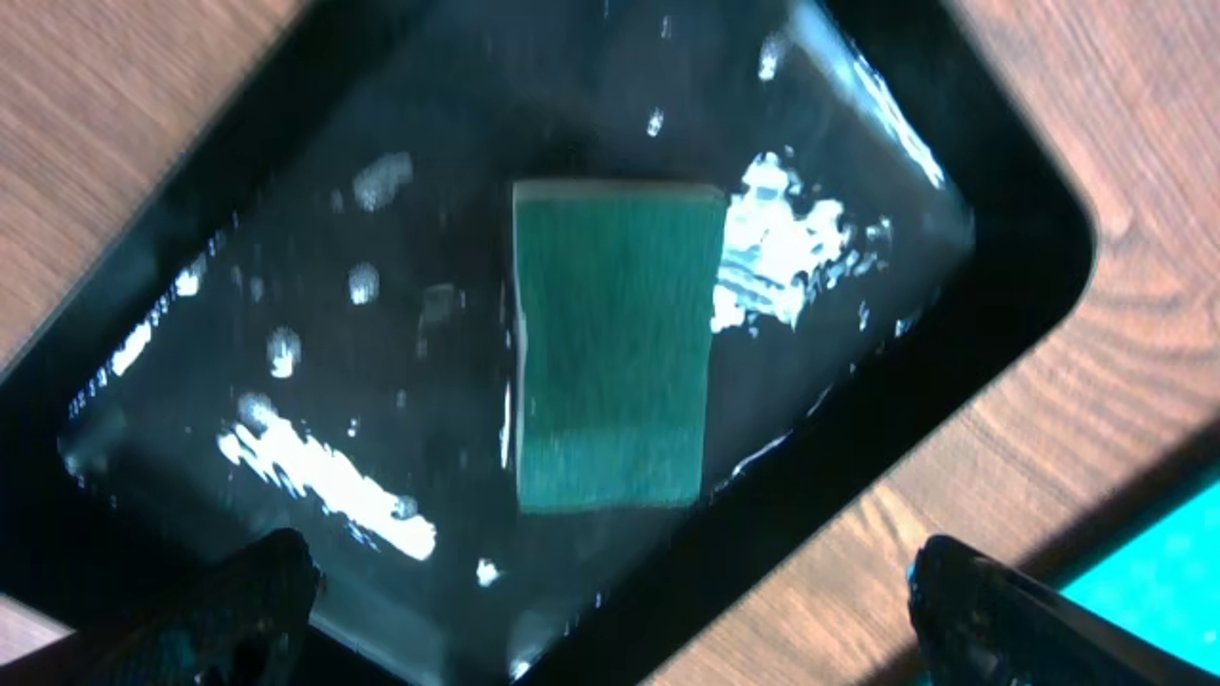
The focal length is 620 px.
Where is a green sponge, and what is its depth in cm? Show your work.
Pixel: (614, 343)
Edges: (618, 181), (618, 505)
Span in the image = 505 - 181 = 324 px
Physical span ≈ 9.3 cm
Depth = focal length · physical span / span in the image = 620 · 9.3 / 324 = 17.8 cm
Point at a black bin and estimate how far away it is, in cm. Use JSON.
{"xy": [994, 303], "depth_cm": 18.7}
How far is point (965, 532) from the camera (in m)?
0.242
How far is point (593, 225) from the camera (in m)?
0.157
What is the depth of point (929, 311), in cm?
20.5
